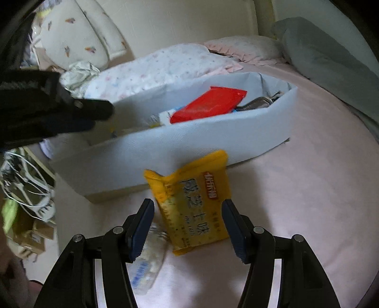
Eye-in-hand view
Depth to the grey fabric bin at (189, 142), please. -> 12.1 cm
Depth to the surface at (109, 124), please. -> 21.0 cm
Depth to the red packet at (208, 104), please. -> 17.3 cm
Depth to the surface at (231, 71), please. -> 42.7 cm
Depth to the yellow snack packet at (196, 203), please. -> 12.6 cm
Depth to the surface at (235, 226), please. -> 7.9 cm
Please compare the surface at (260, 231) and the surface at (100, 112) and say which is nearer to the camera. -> the surface at (260, 231)
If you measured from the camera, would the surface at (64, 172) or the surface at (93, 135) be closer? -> the surface at (64, 172)
